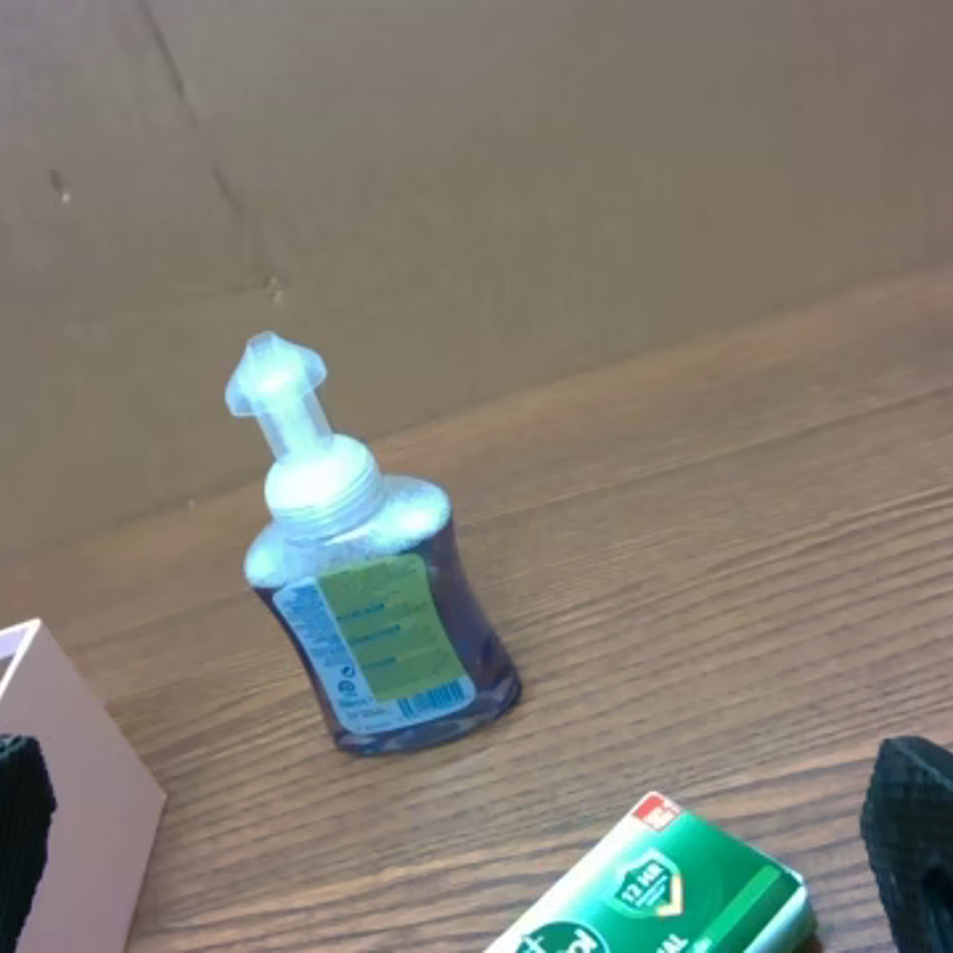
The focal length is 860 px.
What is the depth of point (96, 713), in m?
0.343
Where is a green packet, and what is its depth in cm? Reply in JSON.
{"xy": [673, 890], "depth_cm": 23.2}
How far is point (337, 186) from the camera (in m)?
0.549
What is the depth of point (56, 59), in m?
0.510
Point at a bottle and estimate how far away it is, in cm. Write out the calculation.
Location: (356, 570)
Edges: (266, 335), (428, 743)
Apparent span = sqrt((428 - 266)**2 + (743 - 335)**2) = 439 px
Real span ~ 17.3 cm
Depth = focal length * real span / apparent span = 860 * 17.3 / 439 = 33.9 cm
